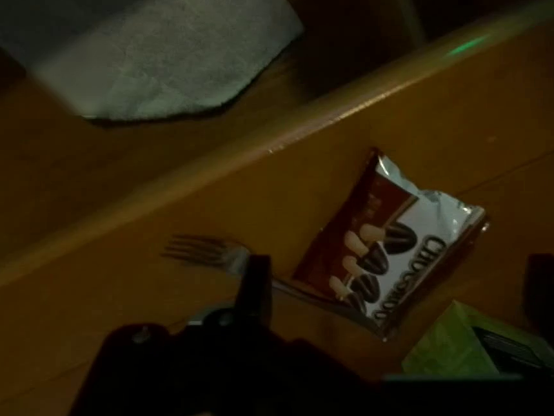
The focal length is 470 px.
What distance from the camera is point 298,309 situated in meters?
0.33

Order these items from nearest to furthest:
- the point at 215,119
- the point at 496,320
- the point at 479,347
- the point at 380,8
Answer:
the point at 479,347 < the point at 496,320 < the point at 380,8 < the point at 215,119

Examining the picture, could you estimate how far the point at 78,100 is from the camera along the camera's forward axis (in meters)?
0.50

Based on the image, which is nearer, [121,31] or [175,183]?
[175,183]

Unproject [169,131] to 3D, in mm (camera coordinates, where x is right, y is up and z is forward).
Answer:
(-116, 83, 524)

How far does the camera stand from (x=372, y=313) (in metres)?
0.29

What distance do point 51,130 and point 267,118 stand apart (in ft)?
0.74

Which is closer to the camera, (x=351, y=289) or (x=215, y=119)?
(x=351, y=289)

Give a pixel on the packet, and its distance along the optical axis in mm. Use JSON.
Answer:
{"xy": [373, 233], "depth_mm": 279}

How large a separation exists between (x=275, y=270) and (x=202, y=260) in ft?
0.15

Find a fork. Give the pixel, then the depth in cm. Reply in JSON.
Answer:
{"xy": [198, 252], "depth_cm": 30.2}

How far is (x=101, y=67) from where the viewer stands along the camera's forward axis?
1.593ft

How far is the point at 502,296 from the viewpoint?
13.29 inches

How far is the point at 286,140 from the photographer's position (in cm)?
27.5

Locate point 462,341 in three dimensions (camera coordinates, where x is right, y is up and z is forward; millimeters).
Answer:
(123, -88, 305)

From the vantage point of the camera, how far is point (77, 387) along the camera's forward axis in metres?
0.35

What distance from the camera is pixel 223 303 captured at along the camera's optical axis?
32.2cm

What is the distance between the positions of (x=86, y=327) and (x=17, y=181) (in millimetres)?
287

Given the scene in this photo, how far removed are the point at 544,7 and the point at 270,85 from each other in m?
0.30
